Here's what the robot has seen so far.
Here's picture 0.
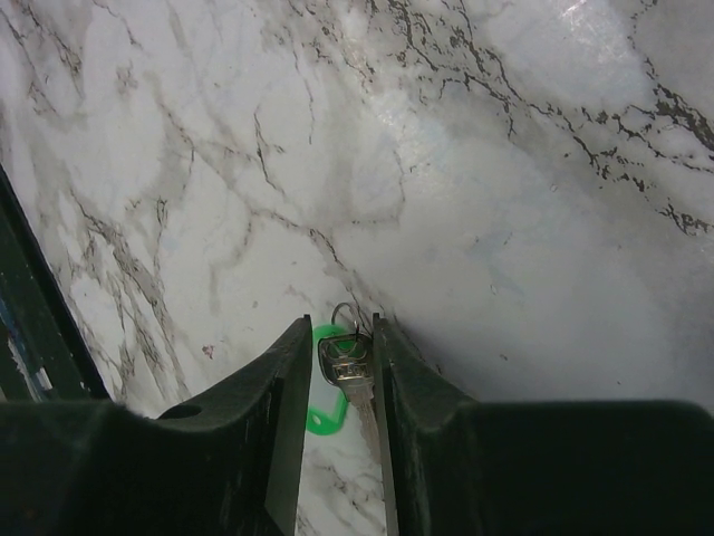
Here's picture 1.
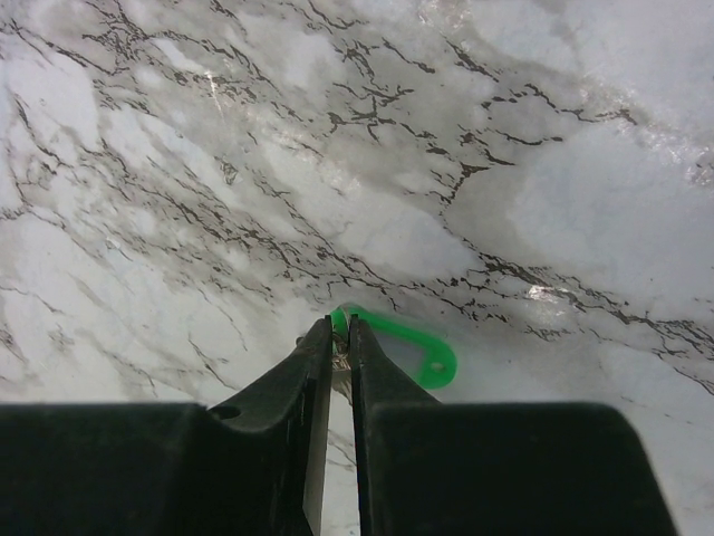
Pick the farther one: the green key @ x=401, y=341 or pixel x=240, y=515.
The green key @ x=401, y=341
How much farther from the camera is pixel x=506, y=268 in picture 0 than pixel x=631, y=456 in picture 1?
9.6 cm
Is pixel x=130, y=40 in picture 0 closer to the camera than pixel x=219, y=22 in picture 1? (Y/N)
N
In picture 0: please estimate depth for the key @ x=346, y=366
Approx. 15.6 cm
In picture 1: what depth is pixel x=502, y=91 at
Approx. 11.3 cm
